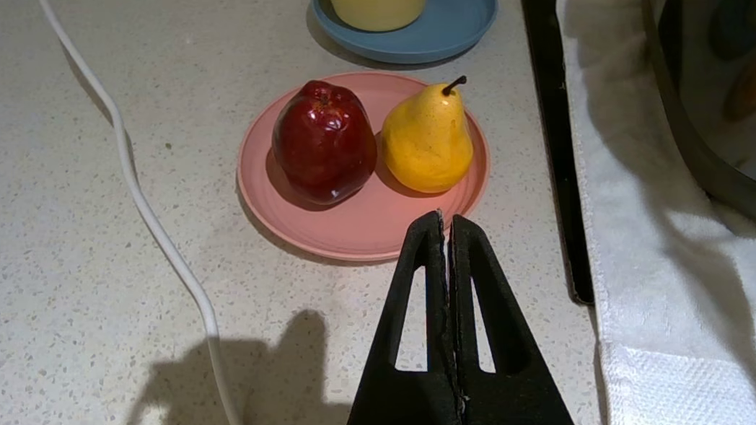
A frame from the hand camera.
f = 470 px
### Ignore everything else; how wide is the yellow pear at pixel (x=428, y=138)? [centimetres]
About 6.3 centimetres.

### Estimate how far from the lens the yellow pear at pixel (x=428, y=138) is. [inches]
About 12.4 inches.

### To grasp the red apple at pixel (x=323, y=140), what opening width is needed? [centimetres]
About 6.6 centimetres.

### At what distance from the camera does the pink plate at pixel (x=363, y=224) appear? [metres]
About 0.338 metres.

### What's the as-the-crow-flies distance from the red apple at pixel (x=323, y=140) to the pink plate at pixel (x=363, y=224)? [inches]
About 2.8 inches.

